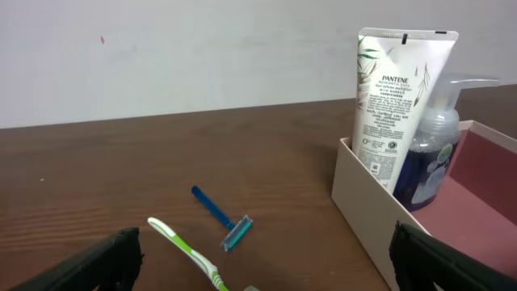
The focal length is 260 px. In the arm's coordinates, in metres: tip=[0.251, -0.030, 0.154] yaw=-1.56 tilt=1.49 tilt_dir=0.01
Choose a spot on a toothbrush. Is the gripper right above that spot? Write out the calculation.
Toothbrush: at (155, 222)
Spot straight below the gripper: below the picture
Gap right in the picture ≈ -0.124 m
Gap up in the picture ≈ 0.154 m
Picture right, in the arm's axes = (cos(yaw), sin(yaw)) = (cos(-1.56), sin(-1.56)) = (0.011, -1.000)
Picture up, in the arm's axes = (-sin(yaw), cos(yaw)) = (1.000, 0.011)
Move = gap right × picture right + gap up × picture up = -0.124 × (0.011, -1.000) + 0.154 × (1.000, 0.011) = (0.153, 0.126) m
Goal = tip + move = (0.251, -0.030) + (0.153, 0.126) = (0.404, 0.096) m
Distance to move = √(0.153² + 0.126²) = 0.198 m
Lined up (within 0.02 m)? 0.198 ≥ 0.02, so no
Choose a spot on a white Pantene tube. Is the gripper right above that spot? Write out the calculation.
White Pantene tube: at (402, 56)
Spot straight below the gripper: below the picture
Gap right in the picture ≈ 0.124 m
Gap up in the picture ≈ 0.169 m
Picture right, in the arm's axes = (cos(yaw), sin(yaw)) = (cos(-1.56), sin(-1.56)) = (0.011, -1.000)
Picture up, in the arm's axes = (-sin(yaw), cos(yaw)) = (1.000, 0.011)
Move = gap right × picture right + gap up × picture up = 0.124 × (0.011, -1.000) + 0.169 × (1.000, 0.011) = (0.170, -0.122) m
Goal = tip + move = (0.251, -0.030) + (0.170, -0.122) = (0.421, -0.152) m
Distance to move = √(0.170² + (-0.122)²) = 0.209 m
Lined up (within 0.02 m)? 0.209 ≥ 0.02, so no
